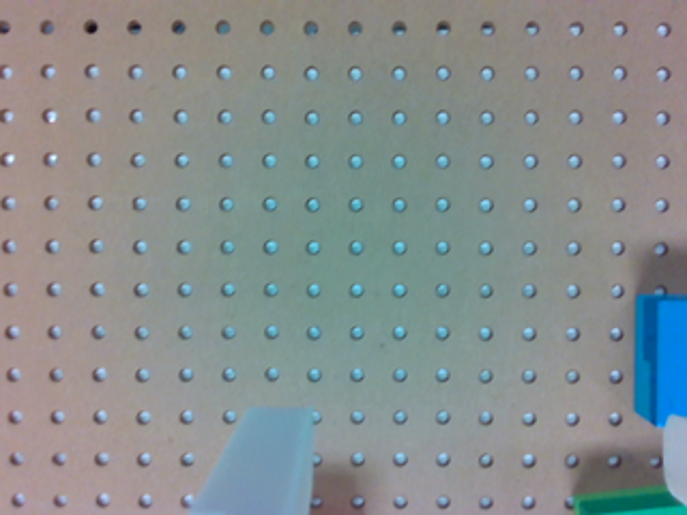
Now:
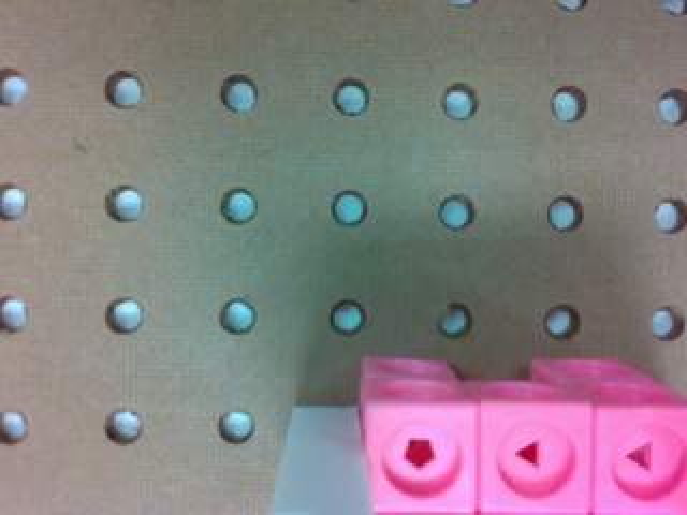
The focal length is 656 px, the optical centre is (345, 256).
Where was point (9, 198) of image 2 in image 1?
[143, 458]
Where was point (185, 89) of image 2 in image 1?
[208, 416]
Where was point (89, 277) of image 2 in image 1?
[173, 488]
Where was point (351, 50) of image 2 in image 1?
[271, 400]
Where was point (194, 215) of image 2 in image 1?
[212, 464]
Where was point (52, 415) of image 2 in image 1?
out of view
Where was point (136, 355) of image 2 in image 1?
out of view
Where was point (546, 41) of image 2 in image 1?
[347, 394]
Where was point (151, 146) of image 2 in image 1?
[196, 438]
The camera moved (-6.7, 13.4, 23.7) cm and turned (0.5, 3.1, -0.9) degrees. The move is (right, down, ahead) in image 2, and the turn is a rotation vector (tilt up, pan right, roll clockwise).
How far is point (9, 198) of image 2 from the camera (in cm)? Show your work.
Same point in image 1: (143, 458)
Lens distortion: small
Corrected for the turn = (143, 458) rotated by (-0.5, -3.1, 0.9) degrees = (100, 465)
Parallax in y = 465 - 198 = 267 px
Pixels from centre = 465 - 256 = 209 px
Depth = (focal length * move down - pixels from centre * move ahead) / parallax = (656 * 13.4 - 209 * 23.7) / 267 = (8790.4 - 4953.3) / 267 = 3837.1 / 267 = 14.4 cm
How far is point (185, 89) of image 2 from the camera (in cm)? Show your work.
Same point in image 1: (208, 416)
Lens distortion: small
Corrected for the turn = (208, 416) rotated by (-0.5, -3.1, 0.9) degrees = (168, 422)
Parallax in y = 422 - 89 = 333 px
Pixels from centre = 422 - 256 = 166 px
Depth = (focal length * move down - pixels from centre * move ahead) / parallax = (656 * 13.4 - 166 * 23.7) / 333 = (8790.4 - 3934.2) / 333 = 4856.2 / 333 = 14.6 cm
